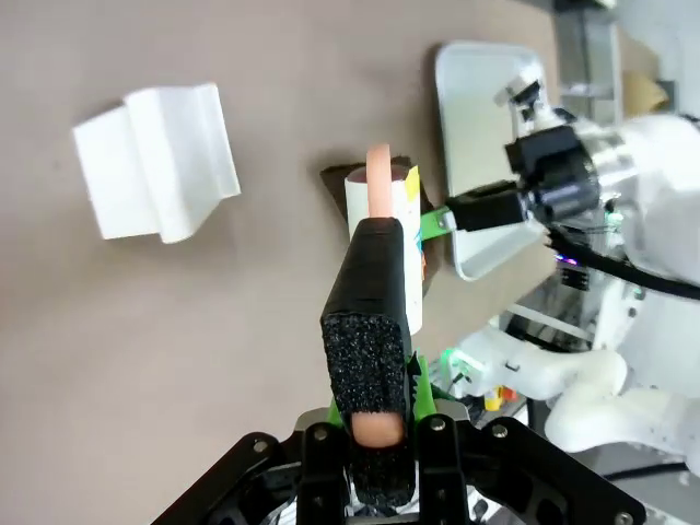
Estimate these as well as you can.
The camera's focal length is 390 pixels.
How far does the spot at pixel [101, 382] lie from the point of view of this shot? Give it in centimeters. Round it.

About 33 cm.

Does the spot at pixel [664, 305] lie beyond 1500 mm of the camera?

Yes.

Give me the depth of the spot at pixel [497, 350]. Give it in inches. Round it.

About 35 in.

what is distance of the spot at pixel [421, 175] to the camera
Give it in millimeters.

About 522 mm.

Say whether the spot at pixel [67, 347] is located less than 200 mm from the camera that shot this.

No.

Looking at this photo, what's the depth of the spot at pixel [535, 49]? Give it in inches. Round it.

About 25 in.

